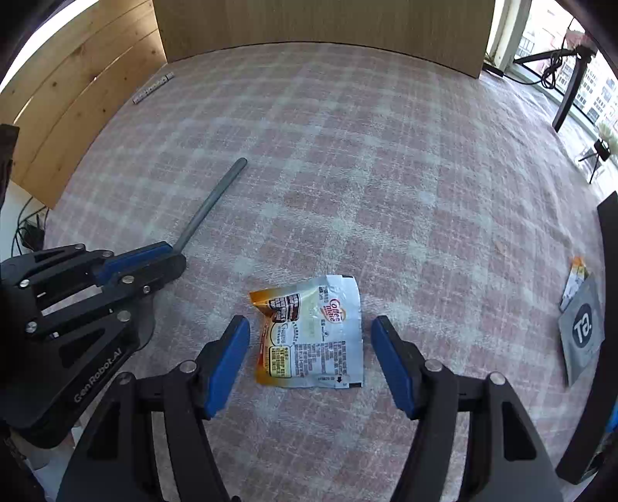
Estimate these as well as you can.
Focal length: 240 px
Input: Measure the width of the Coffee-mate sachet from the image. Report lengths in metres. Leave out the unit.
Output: 0.054
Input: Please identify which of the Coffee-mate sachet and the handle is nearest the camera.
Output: Coffee-mate sachet
